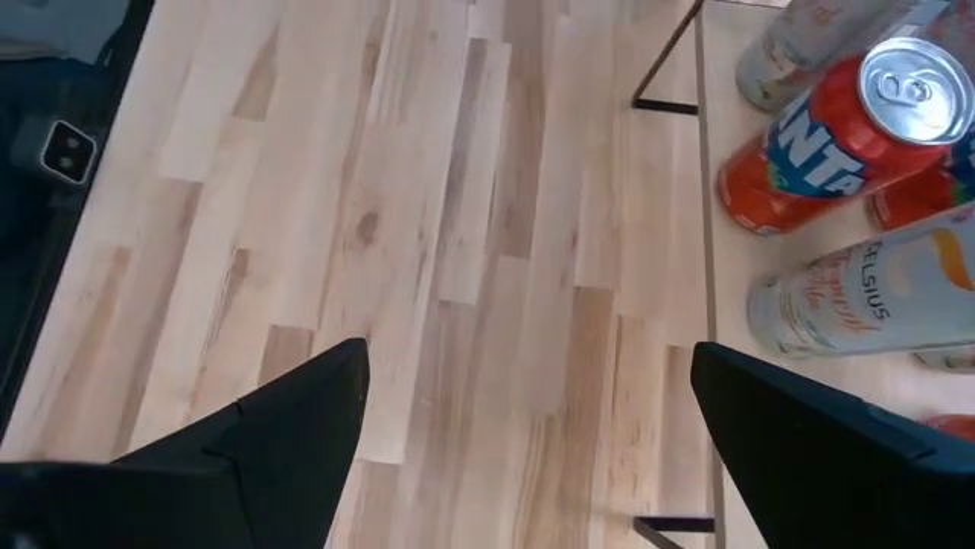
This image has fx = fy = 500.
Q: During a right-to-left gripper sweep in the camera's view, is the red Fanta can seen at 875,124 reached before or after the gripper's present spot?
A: before
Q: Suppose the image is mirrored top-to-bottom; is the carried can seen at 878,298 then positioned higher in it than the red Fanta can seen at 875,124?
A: yes
